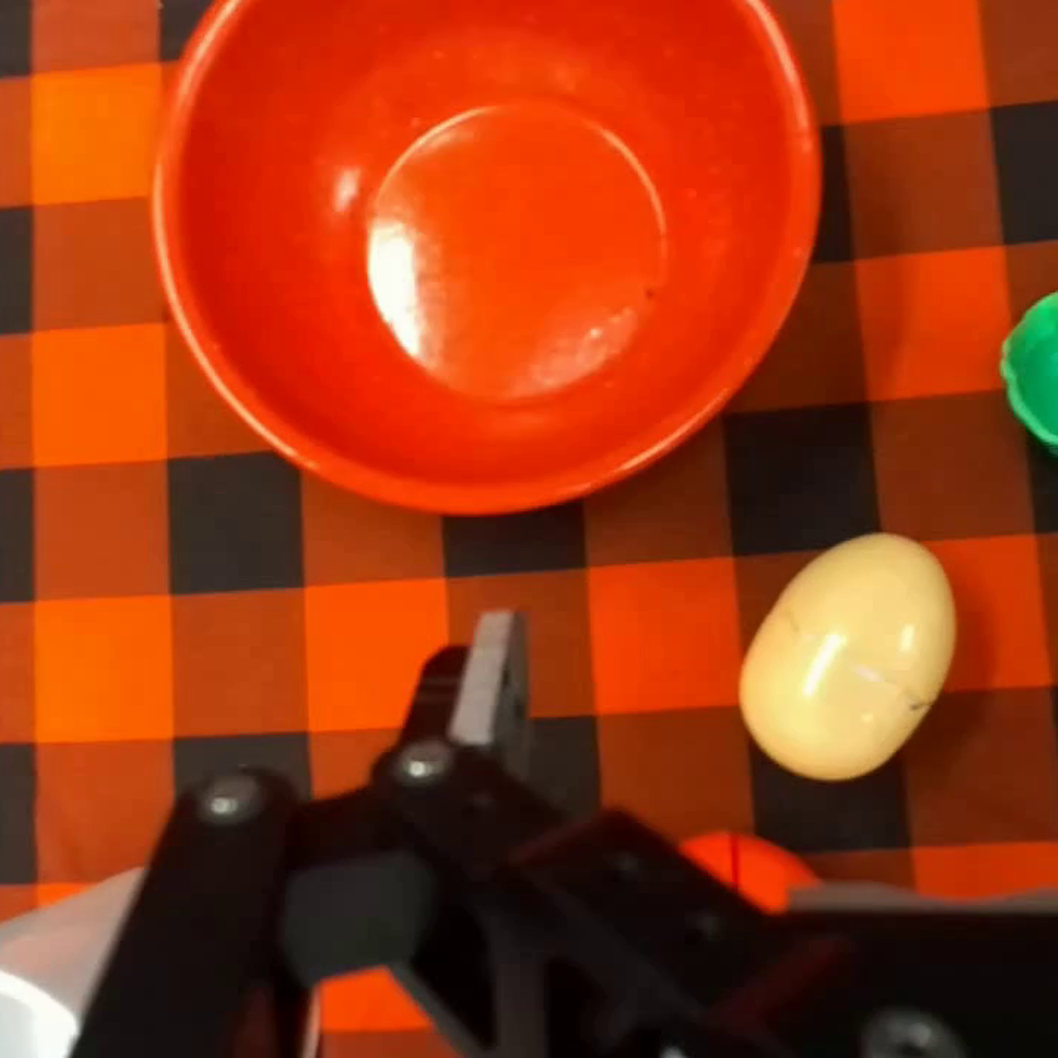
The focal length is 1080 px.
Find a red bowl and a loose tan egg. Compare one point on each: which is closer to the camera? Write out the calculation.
Red bowl: at (497, 252), depth ≈ 30.8 cm
Loose tan egg: at (847, 659), depth ≈ 24.9 cm
Comparison: 24.9 < 30.8
Closer: loose tan egg
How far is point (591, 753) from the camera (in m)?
0.294
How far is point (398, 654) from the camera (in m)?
0.302
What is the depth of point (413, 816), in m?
0.107
